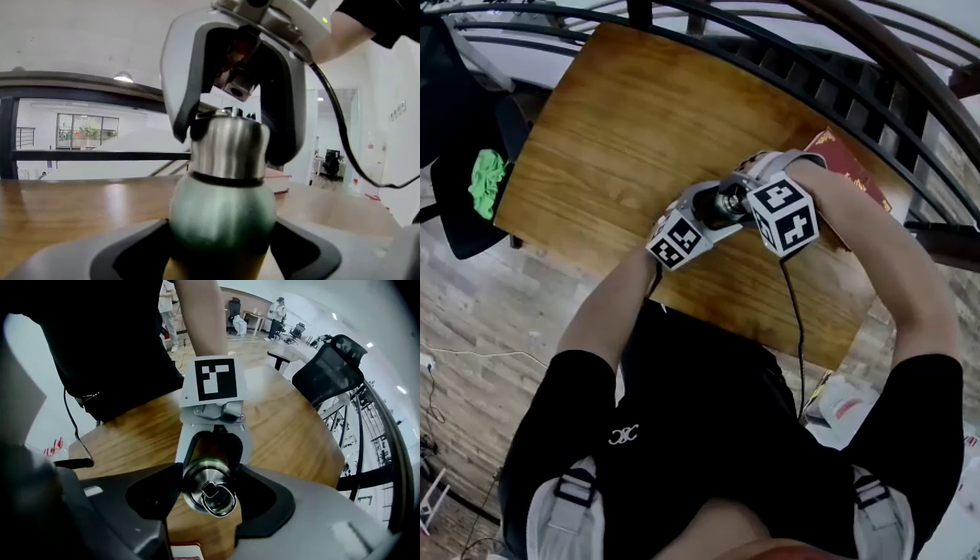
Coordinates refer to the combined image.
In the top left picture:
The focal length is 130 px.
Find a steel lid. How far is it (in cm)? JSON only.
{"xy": [230, 144], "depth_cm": 7.6}
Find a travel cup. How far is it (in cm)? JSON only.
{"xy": [223, 214], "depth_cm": 7.5}
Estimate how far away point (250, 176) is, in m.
0.082
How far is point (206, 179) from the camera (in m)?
0.085
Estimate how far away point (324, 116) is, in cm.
401.7
